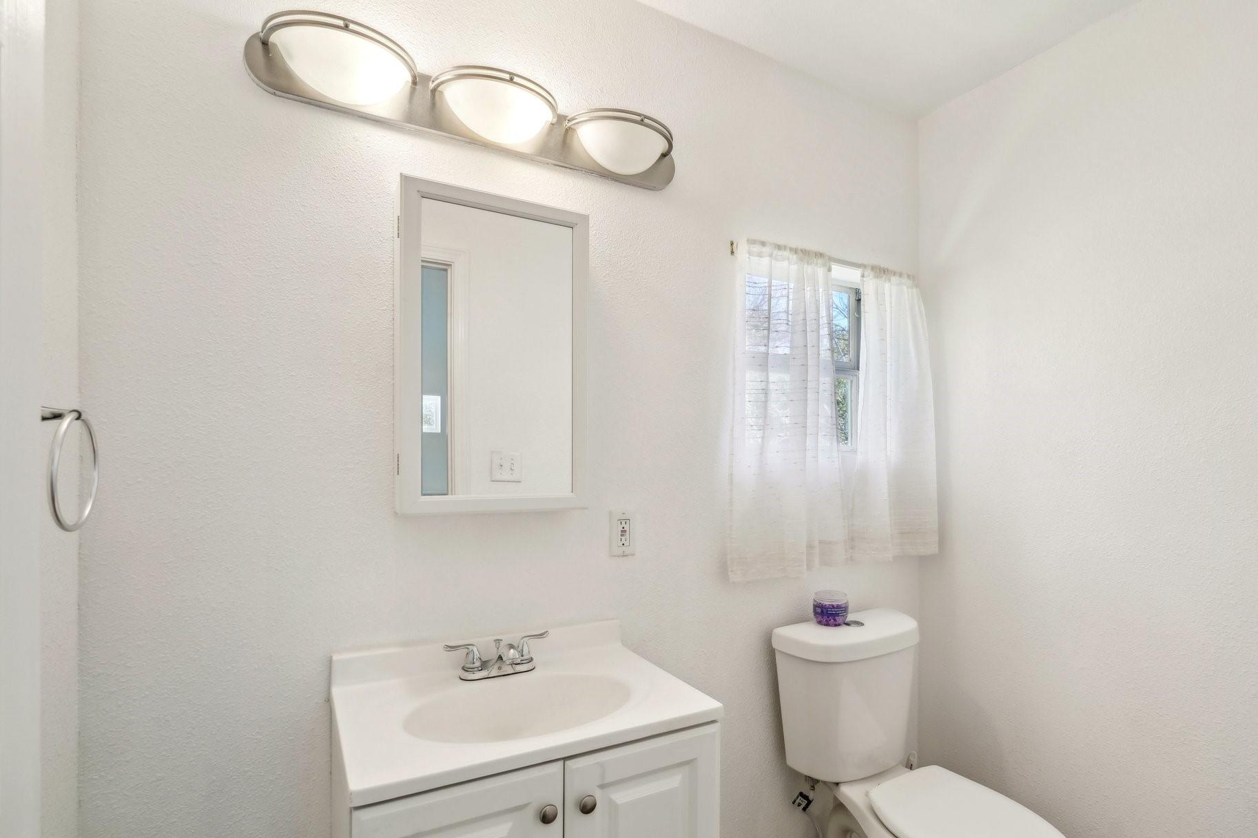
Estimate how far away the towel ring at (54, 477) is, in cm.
81.9
